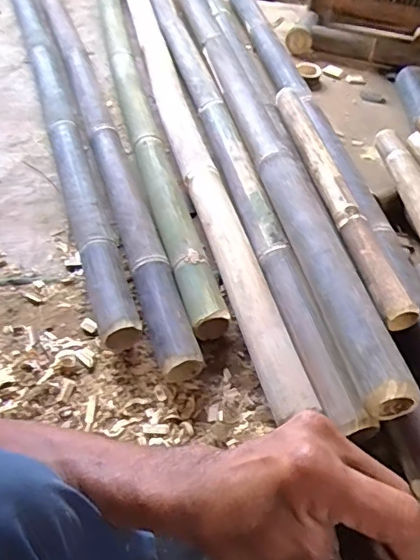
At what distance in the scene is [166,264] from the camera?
898 mm

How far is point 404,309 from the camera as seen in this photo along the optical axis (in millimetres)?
785

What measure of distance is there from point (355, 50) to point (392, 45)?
10.4 cm

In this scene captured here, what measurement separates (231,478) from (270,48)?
132.1cm

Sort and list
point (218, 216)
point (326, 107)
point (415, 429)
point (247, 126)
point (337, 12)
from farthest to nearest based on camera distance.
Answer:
1. point (337, 12)
2. point (326, 107)
3. point (247, 126)
4. point (218, 216)
5. point (415, 429)

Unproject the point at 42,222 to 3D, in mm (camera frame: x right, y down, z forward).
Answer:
(-328, -114, 1032)

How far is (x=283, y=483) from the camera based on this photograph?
0.250m

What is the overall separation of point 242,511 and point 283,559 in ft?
0.097

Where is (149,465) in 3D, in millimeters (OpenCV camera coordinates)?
(-37, 114, 329)

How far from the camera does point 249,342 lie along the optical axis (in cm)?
82.2

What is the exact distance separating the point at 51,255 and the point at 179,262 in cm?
25.9

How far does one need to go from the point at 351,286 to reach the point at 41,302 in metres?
0.519

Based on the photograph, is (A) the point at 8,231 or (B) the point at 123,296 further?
(A) the point at 8,231

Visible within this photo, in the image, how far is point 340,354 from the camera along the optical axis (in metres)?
0.764

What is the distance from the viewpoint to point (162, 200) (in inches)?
38.46

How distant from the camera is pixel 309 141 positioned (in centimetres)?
105.3

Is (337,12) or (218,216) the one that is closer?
(218,216)

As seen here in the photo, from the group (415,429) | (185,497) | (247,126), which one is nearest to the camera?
(185,497)

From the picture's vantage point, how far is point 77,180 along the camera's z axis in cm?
99.6

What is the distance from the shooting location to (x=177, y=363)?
775 millimetres

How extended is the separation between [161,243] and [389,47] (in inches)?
37.76

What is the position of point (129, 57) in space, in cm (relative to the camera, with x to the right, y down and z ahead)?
(-20.4, -56.5, 133.3)

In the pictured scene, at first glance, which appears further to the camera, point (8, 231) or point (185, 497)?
point (8, 231)
